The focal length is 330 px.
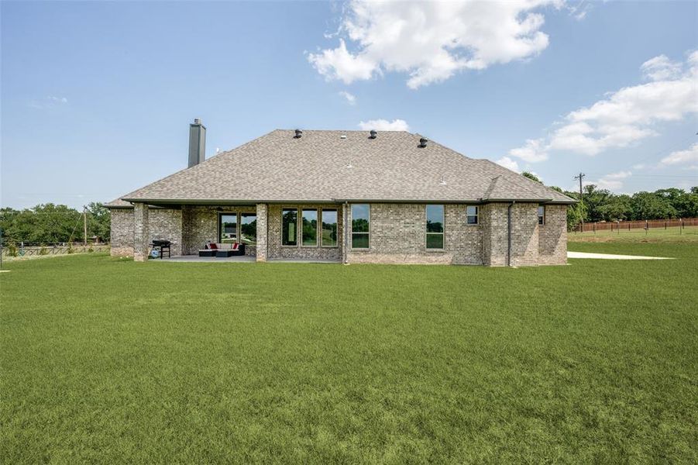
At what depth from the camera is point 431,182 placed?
16.9 m

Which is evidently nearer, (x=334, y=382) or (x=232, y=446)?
(x=232, y=446)

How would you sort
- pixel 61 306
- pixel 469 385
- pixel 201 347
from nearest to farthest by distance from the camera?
pixel 469 385 → pixel 201 347 → pixel 61 306

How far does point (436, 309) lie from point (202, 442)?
5243 mm

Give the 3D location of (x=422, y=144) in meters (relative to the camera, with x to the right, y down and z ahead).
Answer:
(4.47, -5.34, 19.88)

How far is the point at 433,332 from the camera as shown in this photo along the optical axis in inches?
212

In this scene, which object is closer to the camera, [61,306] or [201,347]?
[201,347]

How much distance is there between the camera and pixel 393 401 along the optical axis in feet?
10.8

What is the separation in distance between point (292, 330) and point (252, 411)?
243 centimetres

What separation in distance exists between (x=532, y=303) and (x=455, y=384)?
5.00 m

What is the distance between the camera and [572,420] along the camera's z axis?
3.01 meters

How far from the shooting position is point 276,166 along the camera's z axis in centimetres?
1844

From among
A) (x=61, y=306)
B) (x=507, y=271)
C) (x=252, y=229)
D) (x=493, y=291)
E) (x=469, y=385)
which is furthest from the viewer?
(x=252, y=229)

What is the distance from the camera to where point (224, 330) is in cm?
554

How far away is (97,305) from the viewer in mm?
7250

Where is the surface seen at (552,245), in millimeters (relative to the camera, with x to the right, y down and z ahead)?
(10265, 644, 16484)

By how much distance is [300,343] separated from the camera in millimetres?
4895

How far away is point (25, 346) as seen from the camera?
15.8 ft

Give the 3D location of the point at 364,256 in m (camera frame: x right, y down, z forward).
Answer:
(0.76, 1.19, 16.02)

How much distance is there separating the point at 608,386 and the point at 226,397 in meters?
4.13

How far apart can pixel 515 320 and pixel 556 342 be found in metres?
1.17

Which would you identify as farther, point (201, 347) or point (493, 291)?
point (493, 291)

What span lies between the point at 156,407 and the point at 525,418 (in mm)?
3509
